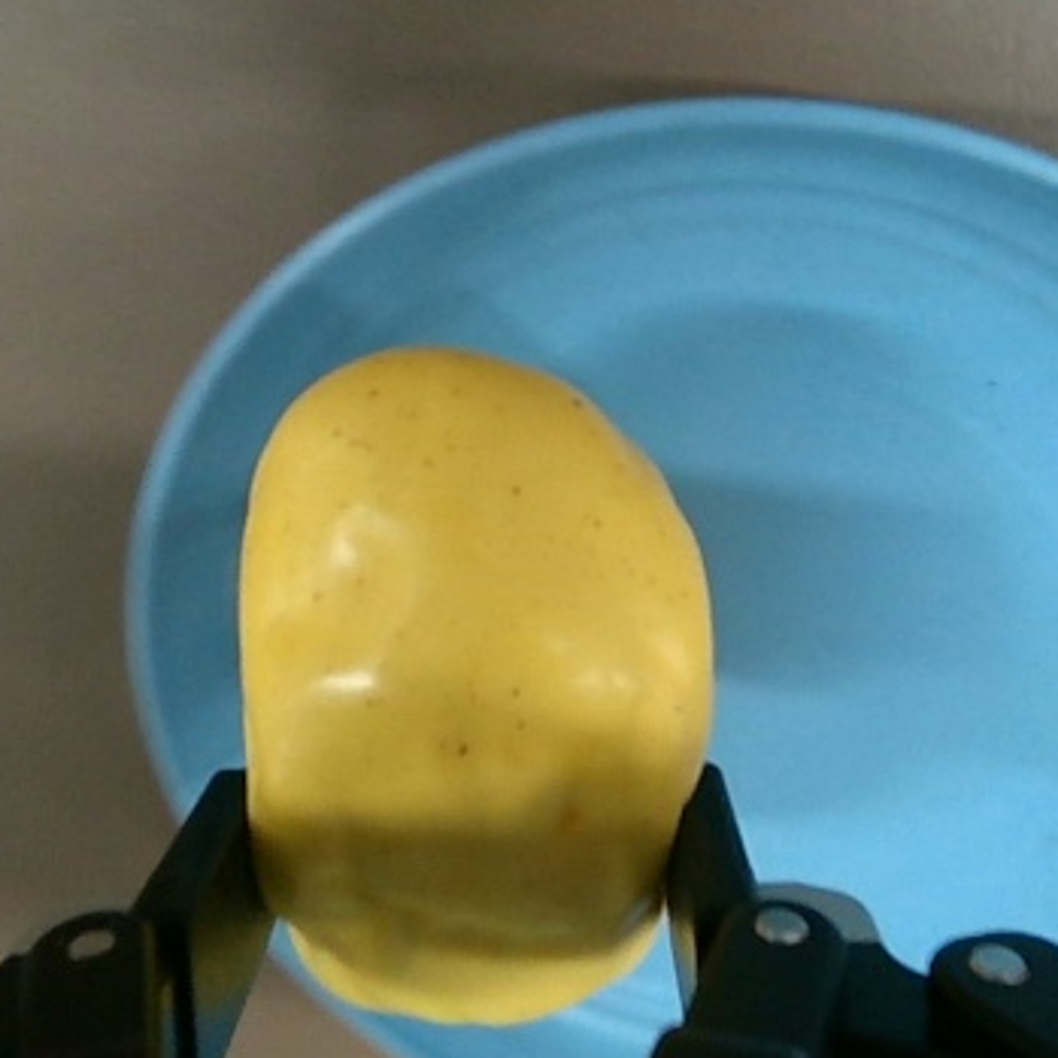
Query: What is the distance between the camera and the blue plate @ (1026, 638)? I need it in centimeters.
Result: 18.3 centimeters from the camera.
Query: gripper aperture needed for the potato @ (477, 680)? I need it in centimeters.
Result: The potato @ (477, 680): about 5.7 centimeters.
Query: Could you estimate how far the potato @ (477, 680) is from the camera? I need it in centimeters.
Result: Depth: 13.5 centimeters.
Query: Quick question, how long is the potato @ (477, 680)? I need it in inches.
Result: My estimate is 3.3 inches.
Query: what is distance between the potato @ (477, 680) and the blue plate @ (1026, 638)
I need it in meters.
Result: 0.096 meters
